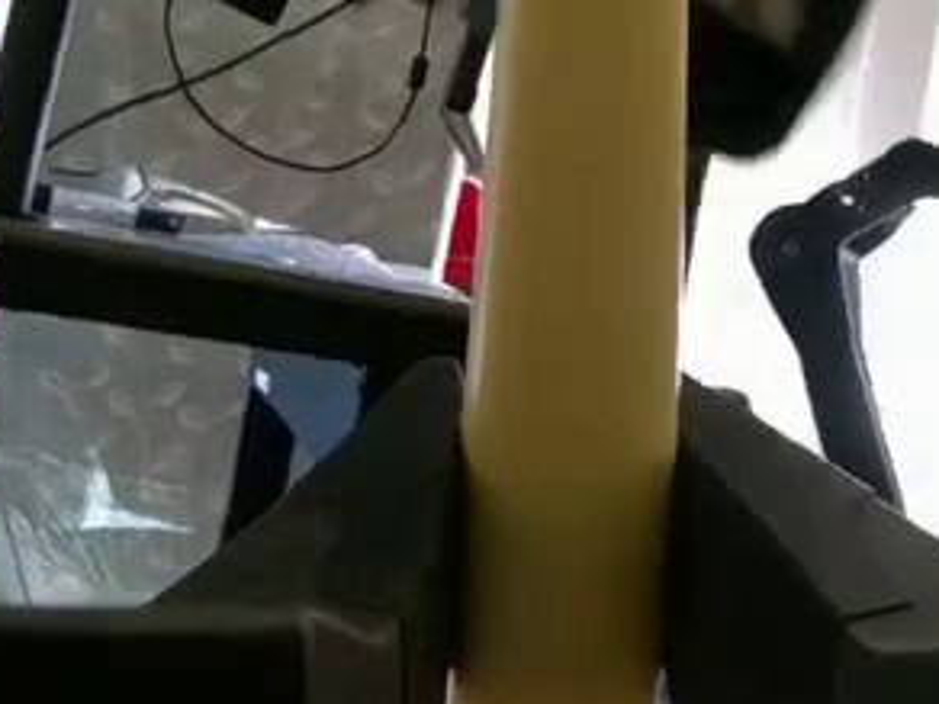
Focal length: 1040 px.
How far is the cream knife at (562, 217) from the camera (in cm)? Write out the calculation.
Actual size ≈ 1.5 cm
Endpoints: (487, 214), (680, 223)
Apparent size = sqrt((680 - 487)^2 + (223 - 214)^2) = 193 px
Distance from the camera = focal length * actual size / apparent size = 1040 * 1.5 / 193 = 8.1 cm
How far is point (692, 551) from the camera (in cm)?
7.3
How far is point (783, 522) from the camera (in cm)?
6.8
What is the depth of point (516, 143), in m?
0.08
